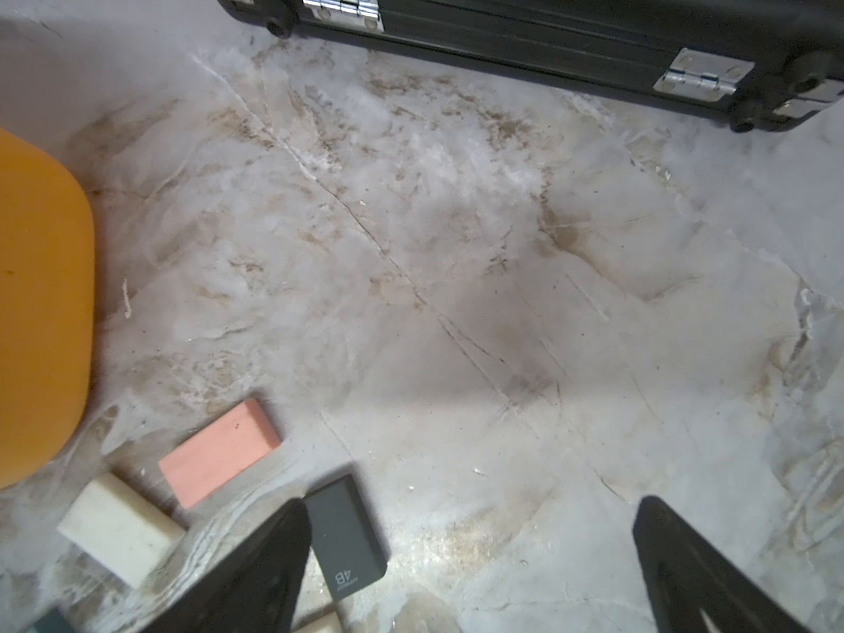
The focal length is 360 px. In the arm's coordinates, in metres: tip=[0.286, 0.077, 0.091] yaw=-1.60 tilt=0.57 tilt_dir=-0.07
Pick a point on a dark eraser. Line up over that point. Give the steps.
Dark eraser: at (346, 546)
Going straight down, the gripper lands at: (472, 444)
Gap right in the picture ~ -0.056 m
Gap up in the picture ~ -0.040 m
Picture right, in the arm's axes = (cos(yaw), sin(yaw)) = (cos(-1.60), sin(-1.60)) = (-0.029, -1.000)
Picture up, in the arm's axes = (-sin(yaw), cos(yaw)) = (1.000, -0.029)
Move = gap right * picture right + gap up * picture up = -0.056 * (-0.029, -1.000) + (-0.040) * (1.000, -0.029) = (-0.038, 0.057) m
Target = tip + move = (0.286, 0.077) + (-0.038, 0.057) = (0.248, 0.134) m
Distance to move = sqrt((-0.038)**2 + 0.057**2) = 0.069 m
Lined up before the move (within 0.02 m)? 0.069 >= 0.02, so no
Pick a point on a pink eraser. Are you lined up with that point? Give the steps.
Pink eraser: at (237, 438)
Going straight down, the gripper lands at: (472, 444)
Gap right in the picture ~ -0.105 m
Gap up in the picture ~ 0.004 m
Picture right, in the arm's axes = (cos(yaw), sin(yaw)) = (cos(-1.60), sin(-1.60)) = (-0.029, -1.000)
Picture up, in the arm's axes = (-sin(yaw), cos(yaw)) = (1.000, -0.029)
Move = gap right * picture right + gap up * picture up = -0.105 * (-0.029, -1.000) + 0.004 * (1.000, -0.029) = (0.007, 0.105) m
Target = tip + move = (0.286, 0.077) + (0.007, 0.105) = (0.293, 0.182) m
Distance to move = sqrt(0.007**2 + 0.105**2) = 0.105 m
Lined up (within 0.02 m)? 0.105 >= 0.02, so no
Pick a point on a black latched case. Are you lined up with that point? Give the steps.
Black latched case: at (751, 64)
Going straight down, the gripper lands at: (472, 444)
Gap right in the picture ~ 0.116 m
Gap up in the picture ~ 0.153 m
Picture right, in the arm's axes = (cos(yaw), sin(yaw)) = (cos(-1.60), sin(-1.60)) = (-0.029, -1.000)
Picture up, in the arm's axes = (-sin(yaw), cos(yaw)) = (1.000, -0.029)
Move = gap right * picture right + gap up * picture up = 0.116 * (-0.029, -1.000) + 0.153 * (1.000, -0.029) = (0.150, -0.120) m
Target = tip + move = (0.286, 0.077) + (0.150, -0.120) = (0.436, -0.043) m
Distance to move = sqrt(0.150**2 + (-0.120)**2) = 0.192 m
Lined up (within 0.02 m)? 0.192 >= 0.02, so no
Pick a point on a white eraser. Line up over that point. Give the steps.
White eraser: at (111, 521)
Going straight down, the gripper lands at: (472, 444)
Gap right in the picture ~ -0.156 m
Gap up in the picture ~ -0.029 m
Picture right, in the arm's axes = (cos(yaw), sin(yaw)) = (cos(-1.60), sin(-1.60)) = (-0.029, -1.000)
Picture up, in the arm's axes = (-sin(yaw), cos(yaw)) = (1.000, -0.029)
Move = gap right * picture right + gap up * picture up = -0.156 * (-0.029, -1.000) + (-0.029) * (1.000, -0.029) = (-0.024, 0.157) m
Target = tip + move = (0.286, 0.077) + (-0.024, 0.157) = (0.262, 0.234) m
Distance to move = sqrt((-0.024)**2 + 0.157**2) = 0.159 m
Lined up before the move (within 0.02 m)? 0.159 >= 0.02, so no
